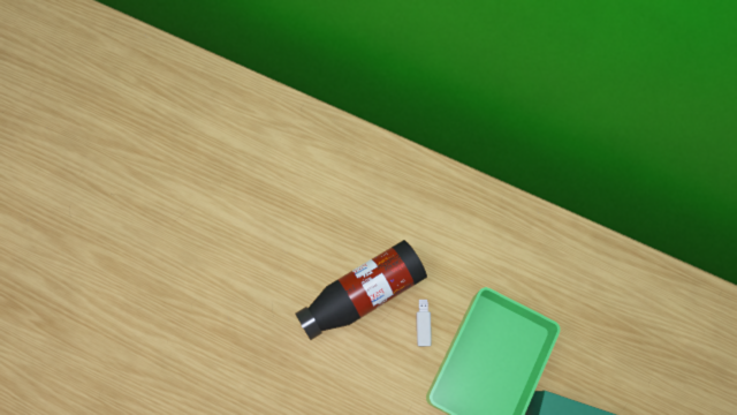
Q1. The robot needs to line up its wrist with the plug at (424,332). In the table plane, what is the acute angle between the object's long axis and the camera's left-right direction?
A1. 90 degrees

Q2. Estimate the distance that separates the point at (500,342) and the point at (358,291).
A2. 15.0 cm

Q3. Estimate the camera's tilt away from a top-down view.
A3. 17 degrees

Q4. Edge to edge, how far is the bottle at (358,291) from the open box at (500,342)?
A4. 4.9 cm

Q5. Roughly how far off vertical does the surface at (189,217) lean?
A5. 90 degrees

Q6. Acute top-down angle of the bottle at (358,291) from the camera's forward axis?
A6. 57 degrees

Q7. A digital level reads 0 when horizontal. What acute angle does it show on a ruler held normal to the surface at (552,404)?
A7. 90 degrees

